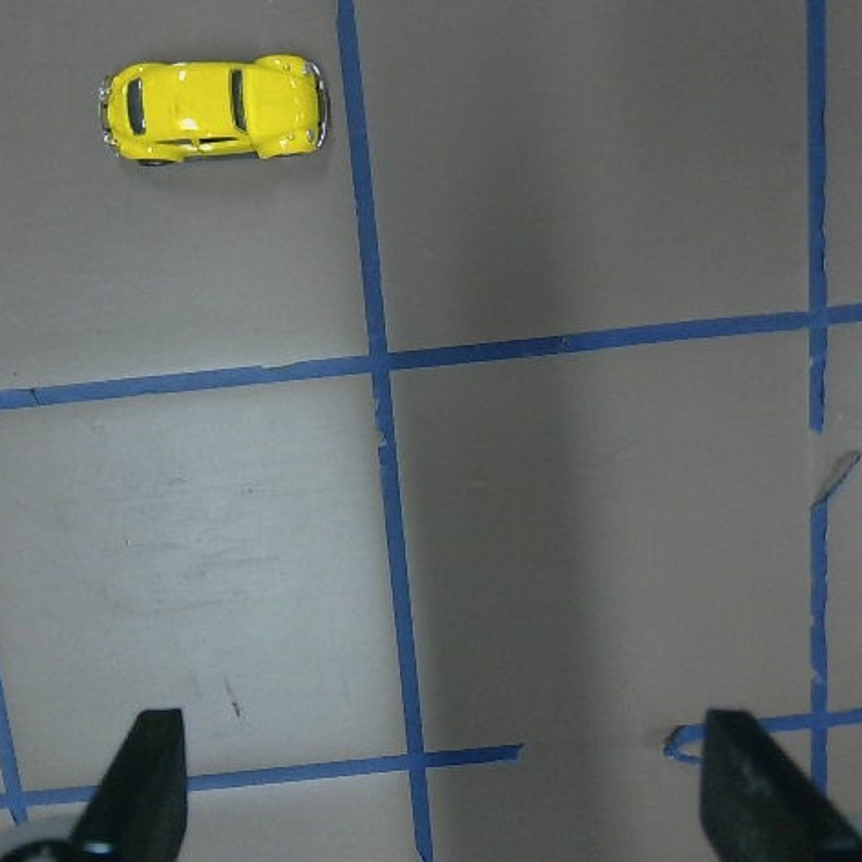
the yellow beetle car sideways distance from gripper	Left by 11.4 cm.
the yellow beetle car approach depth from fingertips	27.3 cm.
